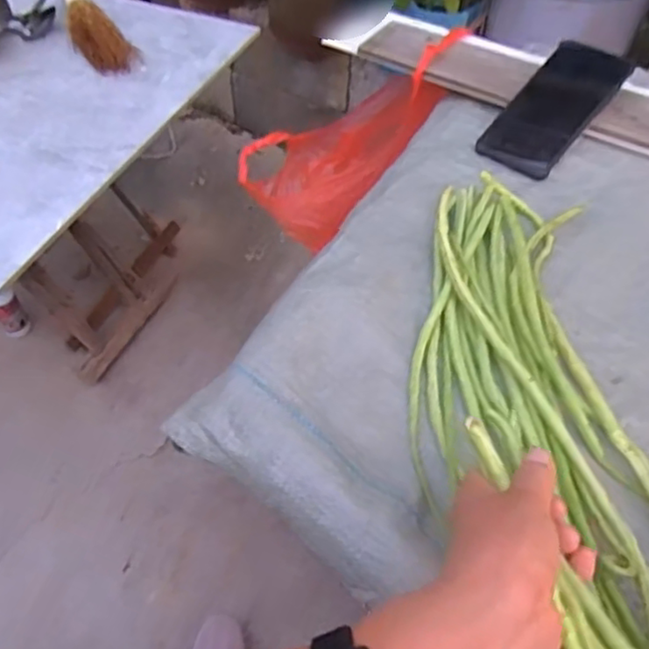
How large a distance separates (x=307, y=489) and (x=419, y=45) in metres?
0.569

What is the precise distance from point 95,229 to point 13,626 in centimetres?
81.5

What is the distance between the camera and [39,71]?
119.3cm

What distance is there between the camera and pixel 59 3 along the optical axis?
126.9 cm

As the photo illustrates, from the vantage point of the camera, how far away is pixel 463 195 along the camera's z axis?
0.647 meters

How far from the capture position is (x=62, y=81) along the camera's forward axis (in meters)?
1.168

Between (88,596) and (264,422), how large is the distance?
83.7cm

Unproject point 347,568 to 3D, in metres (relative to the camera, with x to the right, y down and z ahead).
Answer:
(0.013, 0.167, 0.457)

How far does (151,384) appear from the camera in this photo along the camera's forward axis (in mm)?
1365

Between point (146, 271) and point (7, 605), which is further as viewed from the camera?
point (146, 271)

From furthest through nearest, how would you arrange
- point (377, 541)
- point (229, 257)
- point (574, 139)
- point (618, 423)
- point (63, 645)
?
point (229, 257), point (63, 645), point (574, 139), point (618, 423), point (377, 541)

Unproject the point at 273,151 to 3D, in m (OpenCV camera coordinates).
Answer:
(-0.078, -0.261, 0.965)

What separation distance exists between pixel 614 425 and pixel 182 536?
882 millimetres

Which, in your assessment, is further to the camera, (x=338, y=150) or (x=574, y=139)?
(x=338, y=150)

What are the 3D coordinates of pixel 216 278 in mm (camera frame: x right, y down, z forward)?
(-266, -112, 1562)

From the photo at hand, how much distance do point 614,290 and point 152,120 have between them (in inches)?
31.98

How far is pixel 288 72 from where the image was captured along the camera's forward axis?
165.2 centimetres

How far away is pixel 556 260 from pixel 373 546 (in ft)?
1.084

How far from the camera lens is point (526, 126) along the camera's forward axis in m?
0.712

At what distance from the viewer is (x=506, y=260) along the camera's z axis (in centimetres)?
60.5

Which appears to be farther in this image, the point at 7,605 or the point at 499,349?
the point at 7,605

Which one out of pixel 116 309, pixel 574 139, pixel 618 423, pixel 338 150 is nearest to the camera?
pixel 618 423

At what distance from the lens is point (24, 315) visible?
4.600ft
